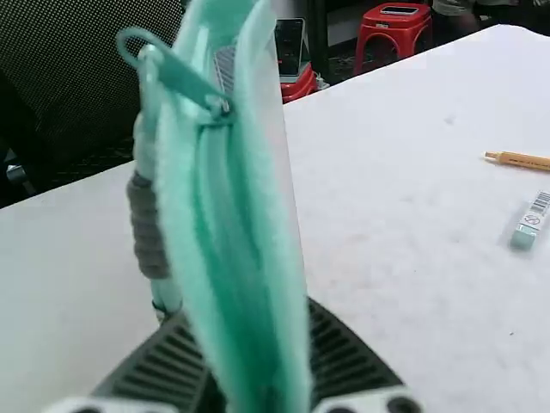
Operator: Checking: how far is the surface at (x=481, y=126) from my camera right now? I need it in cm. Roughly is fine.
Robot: about 40 cm
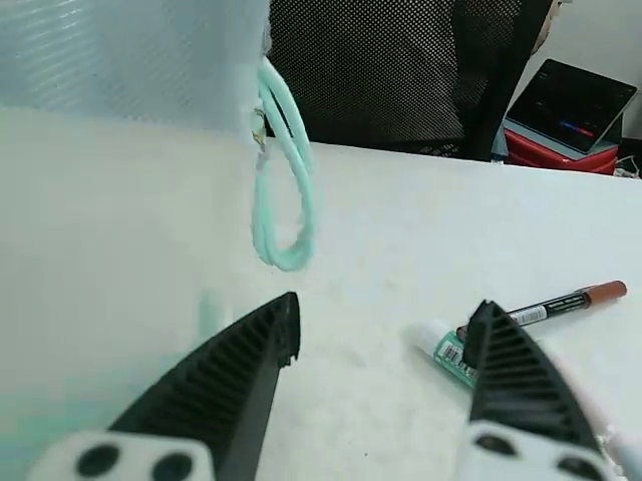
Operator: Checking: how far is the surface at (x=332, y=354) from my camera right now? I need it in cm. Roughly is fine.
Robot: about 26 cm
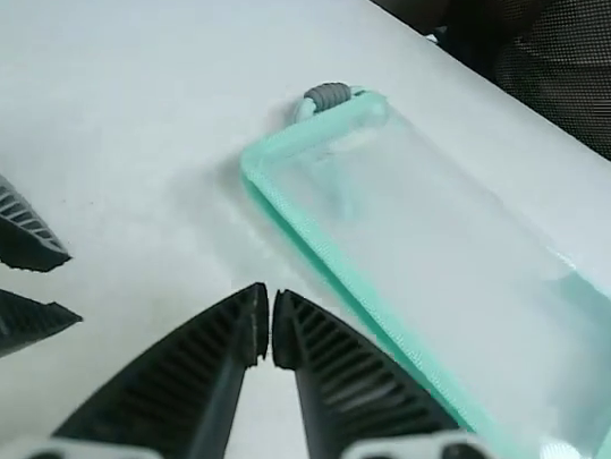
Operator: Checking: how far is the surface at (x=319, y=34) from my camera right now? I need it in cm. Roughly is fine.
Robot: about 40 cm
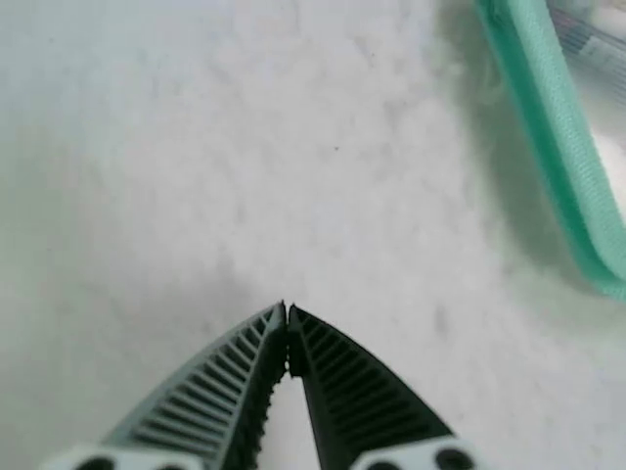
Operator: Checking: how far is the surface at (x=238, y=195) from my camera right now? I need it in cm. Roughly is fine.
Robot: about 17 cm
